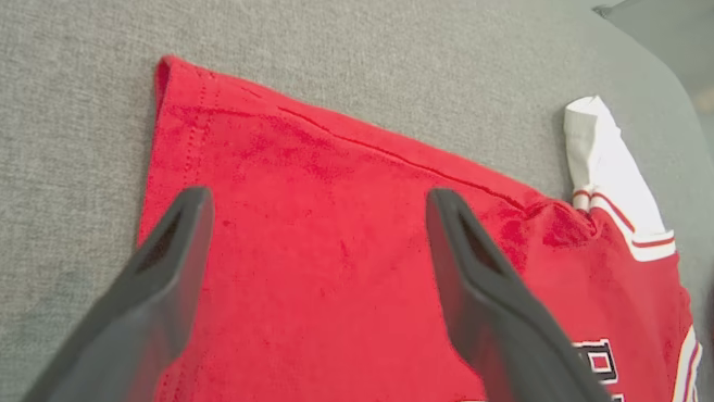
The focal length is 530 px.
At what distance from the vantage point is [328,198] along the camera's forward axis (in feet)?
0.68

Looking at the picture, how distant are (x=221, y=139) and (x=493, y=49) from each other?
21.6 cm

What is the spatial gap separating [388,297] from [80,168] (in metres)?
0.13

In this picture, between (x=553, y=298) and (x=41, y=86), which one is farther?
(x=553, y=298)

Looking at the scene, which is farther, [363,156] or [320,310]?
[363,156]

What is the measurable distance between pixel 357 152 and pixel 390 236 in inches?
1.49

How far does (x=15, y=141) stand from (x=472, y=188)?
196mm

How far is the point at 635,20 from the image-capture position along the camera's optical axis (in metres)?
1.87

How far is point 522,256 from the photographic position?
10.78 inches

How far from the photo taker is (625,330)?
33.1 cm

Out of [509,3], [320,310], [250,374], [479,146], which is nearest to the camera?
[250,374]

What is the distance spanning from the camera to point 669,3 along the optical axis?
7.080 feet

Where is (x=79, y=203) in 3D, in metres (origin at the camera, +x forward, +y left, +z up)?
(0.149, 0.082, -0.001)

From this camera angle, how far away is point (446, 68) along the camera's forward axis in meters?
0.29

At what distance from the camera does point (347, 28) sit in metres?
0.24

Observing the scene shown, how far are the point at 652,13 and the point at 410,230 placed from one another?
85.62 inches

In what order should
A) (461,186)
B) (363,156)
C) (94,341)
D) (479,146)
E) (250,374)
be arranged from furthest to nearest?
1. (479,146)
2. (461,186)
3. (363,156)
4. (250,374)
5. (94,341)

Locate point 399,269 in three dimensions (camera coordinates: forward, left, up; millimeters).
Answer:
(226, -17, -29)

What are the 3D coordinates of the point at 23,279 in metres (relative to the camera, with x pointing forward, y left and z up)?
(0.136, 0.091, -0.022)

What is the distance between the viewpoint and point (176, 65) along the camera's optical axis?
0.17 meters

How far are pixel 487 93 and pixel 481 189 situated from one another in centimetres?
7.0

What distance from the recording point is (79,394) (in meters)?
0.06

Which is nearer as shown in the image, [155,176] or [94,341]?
[94,341]
